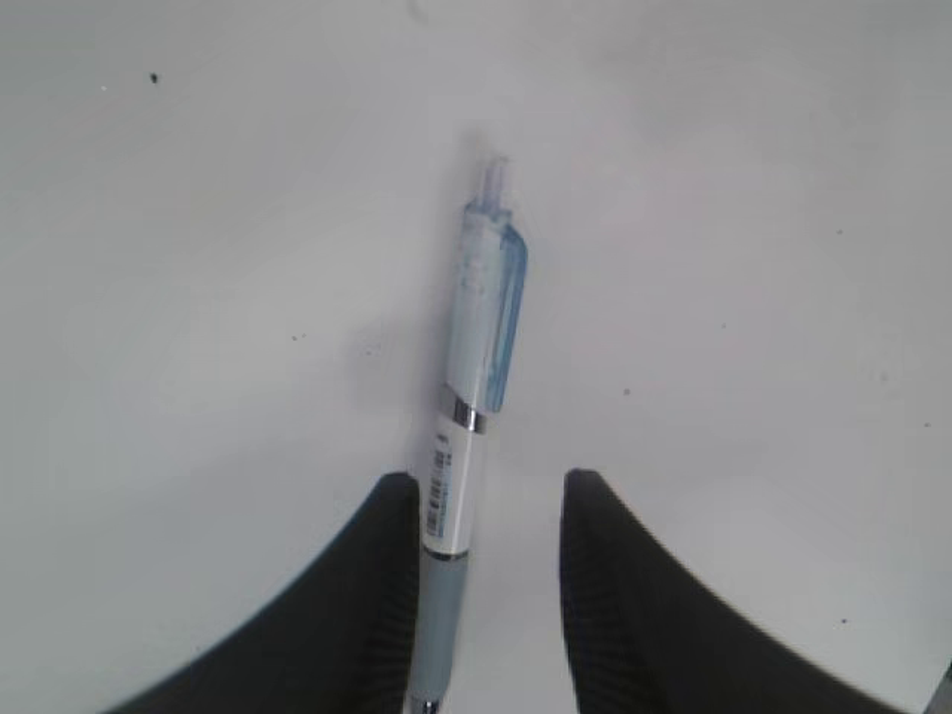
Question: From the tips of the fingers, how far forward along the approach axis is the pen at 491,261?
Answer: Something like 5.6 centimeters.

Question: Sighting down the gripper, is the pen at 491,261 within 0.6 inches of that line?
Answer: No

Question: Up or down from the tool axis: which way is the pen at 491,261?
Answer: You'd move up.

